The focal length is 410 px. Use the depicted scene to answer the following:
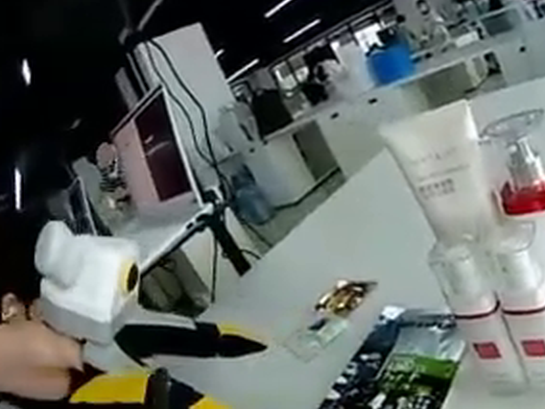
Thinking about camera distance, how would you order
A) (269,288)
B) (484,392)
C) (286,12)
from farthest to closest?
(286,12)
(269,288)
(484,392)

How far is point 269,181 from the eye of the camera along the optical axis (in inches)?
155.32

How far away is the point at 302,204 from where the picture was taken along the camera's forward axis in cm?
375.4

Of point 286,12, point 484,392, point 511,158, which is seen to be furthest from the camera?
point 286,12

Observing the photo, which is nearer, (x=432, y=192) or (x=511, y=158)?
(x=511, y=158)

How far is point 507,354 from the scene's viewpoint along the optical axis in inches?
7.72

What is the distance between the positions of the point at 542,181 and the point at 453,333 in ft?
0.56

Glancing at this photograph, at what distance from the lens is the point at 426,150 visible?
226 millimetres

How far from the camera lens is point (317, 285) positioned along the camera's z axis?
1.759ft

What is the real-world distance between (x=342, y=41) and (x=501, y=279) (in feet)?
17.71

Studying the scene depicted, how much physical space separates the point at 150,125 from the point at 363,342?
599 millimetres

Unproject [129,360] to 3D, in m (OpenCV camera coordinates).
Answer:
(-0.107, 0.106, 0.259)

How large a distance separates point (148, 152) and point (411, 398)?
27.69 inches

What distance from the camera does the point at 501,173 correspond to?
202 mm

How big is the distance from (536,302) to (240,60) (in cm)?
561.2

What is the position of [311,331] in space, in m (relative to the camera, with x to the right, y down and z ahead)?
(0.039, 0.142, 0.440)

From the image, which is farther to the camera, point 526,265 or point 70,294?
point 70,294

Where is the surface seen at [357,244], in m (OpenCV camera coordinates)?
(0.124, 0.059, 0.580)

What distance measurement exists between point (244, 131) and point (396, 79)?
1.70m

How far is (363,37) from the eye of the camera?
4.95m

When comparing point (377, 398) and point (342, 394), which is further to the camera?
point (342, 394)

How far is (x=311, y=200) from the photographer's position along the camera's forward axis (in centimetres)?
369.8

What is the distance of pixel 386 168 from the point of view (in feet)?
2.80
